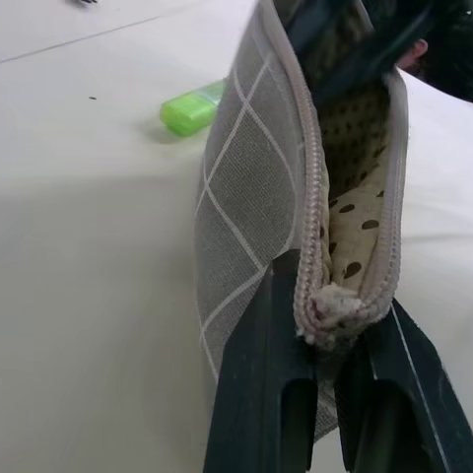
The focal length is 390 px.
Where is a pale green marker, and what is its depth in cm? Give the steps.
Position in the image: (193, 105)
Opposite edges: (189, 92), (203, 128)
Size in the image = √((203 − 189)² + (128 − 92)²) = 39 px
Actual size ≈ 3.1 cm
Distance from the camera = focal length × actual size ÷ size in the image = 390 × 3.1 ÷ 39 = 31.0 cm
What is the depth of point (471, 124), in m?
0.55
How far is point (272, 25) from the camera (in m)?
0.12
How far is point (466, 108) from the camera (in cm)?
59.4
